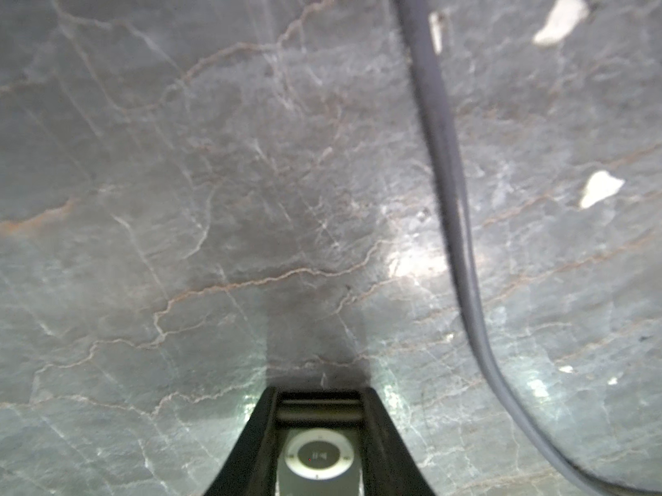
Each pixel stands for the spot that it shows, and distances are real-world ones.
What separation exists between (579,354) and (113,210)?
14.6 centimetres

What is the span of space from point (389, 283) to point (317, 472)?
0.193 ft

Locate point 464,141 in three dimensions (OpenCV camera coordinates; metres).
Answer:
(0.031, -0.024, 0.067)

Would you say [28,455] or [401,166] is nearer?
[401,166]

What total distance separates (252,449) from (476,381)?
75 millimetres

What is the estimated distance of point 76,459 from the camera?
0.099 metres

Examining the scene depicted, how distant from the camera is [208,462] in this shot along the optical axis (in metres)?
0.104

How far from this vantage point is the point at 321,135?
64mm

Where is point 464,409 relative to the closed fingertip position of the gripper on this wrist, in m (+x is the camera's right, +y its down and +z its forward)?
(0.053, 0.005, 0.007)

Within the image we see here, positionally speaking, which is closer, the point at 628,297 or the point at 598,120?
the point at 598,120

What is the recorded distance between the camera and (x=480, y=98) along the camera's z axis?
0.064 metres

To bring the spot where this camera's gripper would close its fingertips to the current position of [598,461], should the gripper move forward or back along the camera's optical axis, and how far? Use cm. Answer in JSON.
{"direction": "forward", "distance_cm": 2.5}

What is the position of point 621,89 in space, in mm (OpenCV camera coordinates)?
(66, -34, 66)

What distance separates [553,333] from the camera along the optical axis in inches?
3.64

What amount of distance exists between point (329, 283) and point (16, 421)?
11.8cm

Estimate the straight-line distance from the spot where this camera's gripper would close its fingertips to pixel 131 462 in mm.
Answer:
76

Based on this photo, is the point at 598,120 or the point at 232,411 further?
the point at 232,411

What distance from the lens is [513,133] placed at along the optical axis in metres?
0.068

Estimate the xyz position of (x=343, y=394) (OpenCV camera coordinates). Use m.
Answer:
(0.004, 0.046, 0.095)

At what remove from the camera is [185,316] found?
0.079m

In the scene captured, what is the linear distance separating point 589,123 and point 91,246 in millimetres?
127

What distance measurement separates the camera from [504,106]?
2.56 inches

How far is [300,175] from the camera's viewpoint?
0.219 ft

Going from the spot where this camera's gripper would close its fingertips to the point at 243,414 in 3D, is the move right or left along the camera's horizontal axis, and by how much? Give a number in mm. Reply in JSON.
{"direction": "left", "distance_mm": 26}
